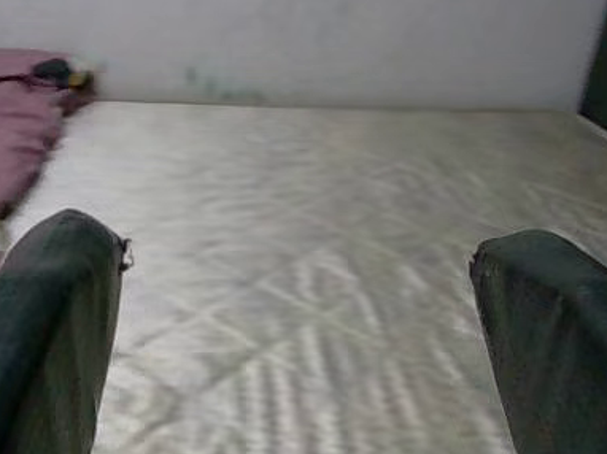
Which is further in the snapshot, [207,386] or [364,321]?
[364,321]

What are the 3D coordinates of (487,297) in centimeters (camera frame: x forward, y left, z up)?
(10.4, -2.9, -1.1)

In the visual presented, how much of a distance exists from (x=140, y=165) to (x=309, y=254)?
1.155ft

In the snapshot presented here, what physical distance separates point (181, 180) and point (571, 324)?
3.103 feet

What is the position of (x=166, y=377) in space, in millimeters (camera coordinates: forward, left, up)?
(628, 136, -149)

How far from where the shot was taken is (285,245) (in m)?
0.859

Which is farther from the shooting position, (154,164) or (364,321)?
(154,164)

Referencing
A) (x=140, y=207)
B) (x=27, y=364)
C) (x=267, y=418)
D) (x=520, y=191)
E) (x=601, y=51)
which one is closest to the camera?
(x=27, y=364)

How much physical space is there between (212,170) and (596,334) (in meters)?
0.980

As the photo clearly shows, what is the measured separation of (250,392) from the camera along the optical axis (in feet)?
2.038

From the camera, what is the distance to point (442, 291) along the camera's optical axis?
0.806m

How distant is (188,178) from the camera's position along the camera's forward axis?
100.1cm

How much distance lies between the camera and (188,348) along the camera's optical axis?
66.7 centimetres

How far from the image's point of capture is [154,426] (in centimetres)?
57.4

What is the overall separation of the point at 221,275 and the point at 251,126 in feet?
1.641

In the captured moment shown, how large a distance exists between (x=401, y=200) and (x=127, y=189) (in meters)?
0.417

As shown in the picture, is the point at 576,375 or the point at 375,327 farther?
the point at 375,327

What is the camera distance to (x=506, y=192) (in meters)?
1.058

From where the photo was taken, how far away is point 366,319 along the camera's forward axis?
2.425 ft

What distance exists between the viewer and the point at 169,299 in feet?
2.413

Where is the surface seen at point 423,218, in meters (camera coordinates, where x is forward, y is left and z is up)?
(0.960, -0.173, 0.012)

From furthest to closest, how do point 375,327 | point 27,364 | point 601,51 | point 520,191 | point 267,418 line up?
1. point 601,51
2. point 520,191
3. point 375,327
4. point 267,418
5. point 27,364

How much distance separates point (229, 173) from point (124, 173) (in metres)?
0.167
